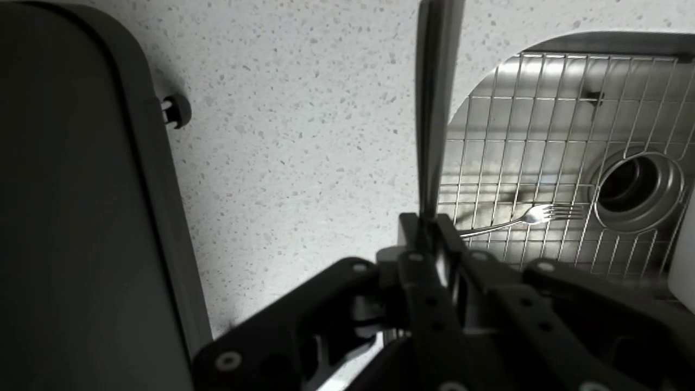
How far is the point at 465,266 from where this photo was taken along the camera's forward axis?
0.12 m

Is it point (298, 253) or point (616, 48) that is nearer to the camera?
point (298, 253)

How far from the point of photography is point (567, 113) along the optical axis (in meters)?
0.50

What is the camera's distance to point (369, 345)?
0.13m

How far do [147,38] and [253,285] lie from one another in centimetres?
18.6

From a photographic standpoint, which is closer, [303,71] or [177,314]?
[177,314]

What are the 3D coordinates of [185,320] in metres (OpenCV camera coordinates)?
(-0.091, 0.069, 0.222)

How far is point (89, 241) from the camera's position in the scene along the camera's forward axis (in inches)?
6.03

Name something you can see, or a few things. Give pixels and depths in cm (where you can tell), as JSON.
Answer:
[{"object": "fork", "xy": [536, 213], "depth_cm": 55.2}, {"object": "sink grid", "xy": [505, 130], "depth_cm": 50.1}, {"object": "spoon", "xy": [437, 98]}, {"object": "sink worktop", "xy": [298, 136], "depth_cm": 26.9}]

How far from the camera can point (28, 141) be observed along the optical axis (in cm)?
12.9

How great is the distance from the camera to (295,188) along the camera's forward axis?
0.28 metres

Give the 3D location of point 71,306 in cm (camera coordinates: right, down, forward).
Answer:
(-9.9, 3.9, 14.1)

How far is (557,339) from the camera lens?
8.4 cm

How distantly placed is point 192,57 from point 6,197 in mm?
154

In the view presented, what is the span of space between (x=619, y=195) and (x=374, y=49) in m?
0.50

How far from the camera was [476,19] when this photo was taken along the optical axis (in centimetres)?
24.6

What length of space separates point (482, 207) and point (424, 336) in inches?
19.34

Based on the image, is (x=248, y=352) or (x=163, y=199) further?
(x=163, y=199)
